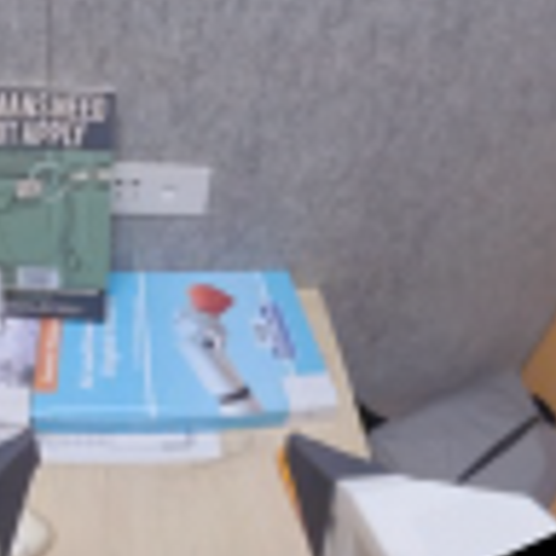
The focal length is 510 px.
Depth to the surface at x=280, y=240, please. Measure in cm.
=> around 53.8 centimetres
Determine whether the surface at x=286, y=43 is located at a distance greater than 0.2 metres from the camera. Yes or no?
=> yes
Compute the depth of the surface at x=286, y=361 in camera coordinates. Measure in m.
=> around 0.462 metres
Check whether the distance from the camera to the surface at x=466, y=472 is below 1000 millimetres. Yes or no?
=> yes
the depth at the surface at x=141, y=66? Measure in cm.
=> around 38.1 centimetres
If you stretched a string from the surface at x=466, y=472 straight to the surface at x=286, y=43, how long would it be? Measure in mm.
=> around 524 millimetres
